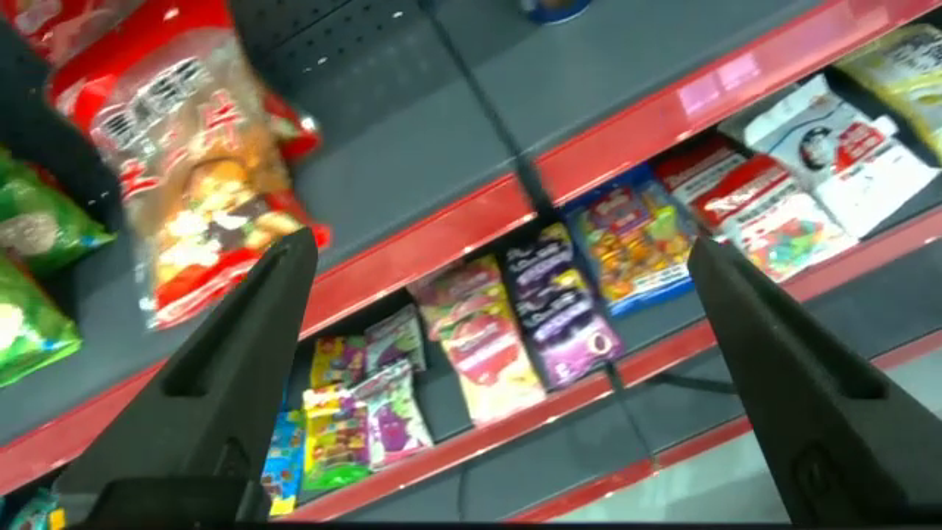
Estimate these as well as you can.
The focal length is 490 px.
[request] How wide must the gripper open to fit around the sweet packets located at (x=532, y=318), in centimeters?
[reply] 12.0 cm
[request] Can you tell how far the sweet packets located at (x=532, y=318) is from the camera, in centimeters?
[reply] 73.9 cm
